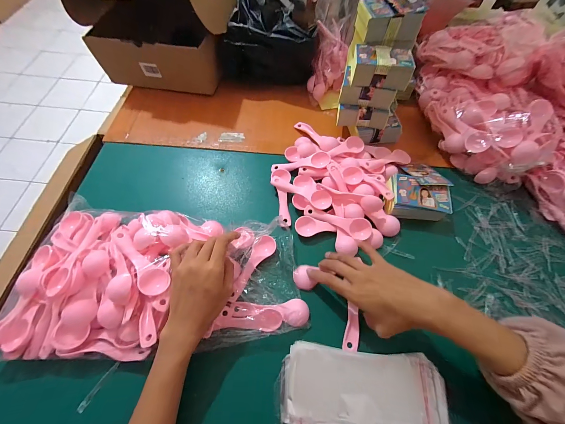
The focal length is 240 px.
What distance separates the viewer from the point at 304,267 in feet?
1.21

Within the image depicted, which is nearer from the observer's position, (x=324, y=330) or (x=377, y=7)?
(x=324, y=330)

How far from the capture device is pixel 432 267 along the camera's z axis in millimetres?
381

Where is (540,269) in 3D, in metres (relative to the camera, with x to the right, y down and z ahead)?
(0.415, 0.092, 0.384)

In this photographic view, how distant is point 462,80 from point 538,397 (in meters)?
0.53

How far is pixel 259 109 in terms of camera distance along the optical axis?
1.794ft

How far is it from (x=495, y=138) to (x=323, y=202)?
0.32m

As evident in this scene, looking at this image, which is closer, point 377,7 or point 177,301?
point 177,301

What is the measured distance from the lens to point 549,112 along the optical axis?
0.41 m

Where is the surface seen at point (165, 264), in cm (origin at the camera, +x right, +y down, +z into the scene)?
(-16.2, 7.2, 33.1)

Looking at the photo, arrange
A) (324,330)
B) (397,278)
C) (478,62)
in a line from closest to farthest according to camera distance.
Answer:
(397,278), (324,330), (478,62)

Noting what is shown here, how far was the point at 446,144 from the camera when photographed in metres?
0.47

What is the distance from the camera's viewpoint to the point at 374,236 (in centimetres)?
40.2

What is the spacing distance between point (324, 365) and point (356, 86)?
437mm

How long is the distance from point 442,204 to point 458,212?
64 millimetres

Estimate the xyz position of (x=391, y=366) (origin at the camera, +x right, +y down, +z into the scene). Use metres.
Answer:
(0.143, 0.202, 0.314)

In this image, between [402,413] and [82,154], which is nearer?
[402,413]

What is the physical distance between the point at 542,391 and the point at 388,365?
0.471ft

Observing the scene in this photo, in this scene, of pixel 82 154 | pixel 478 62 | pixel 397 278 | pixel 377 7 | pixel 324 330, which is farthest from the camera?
pixel 82 154

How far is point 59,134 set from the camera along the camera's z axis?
159.7cm

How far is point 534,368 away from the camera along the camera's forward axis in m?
0.22

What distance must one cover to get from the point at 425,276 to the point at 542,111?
0.36m

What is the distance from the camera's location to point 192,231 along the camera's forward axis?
0.36 metres
